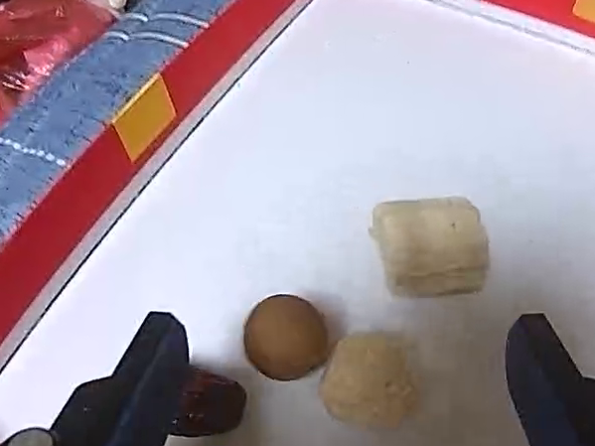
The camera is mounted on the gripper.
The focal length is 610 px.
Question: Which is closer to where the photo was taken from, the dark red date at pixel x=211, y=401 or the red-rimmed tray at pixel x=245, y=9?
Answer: Looks like the dark red date.

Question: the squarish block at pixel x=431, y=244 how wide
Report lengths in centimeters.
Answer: I'd put it at 2.8 centimeters.

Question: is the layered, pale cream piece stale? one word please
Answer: unknown

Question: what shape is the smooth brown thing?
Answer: it's round, like a little ball.

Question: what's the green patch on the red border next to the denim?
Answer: the patch on the red border there is yellow, not green.

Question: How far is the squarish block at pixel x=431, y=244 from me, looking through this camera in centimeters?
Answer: I'd estimate 15.1 centimeters.

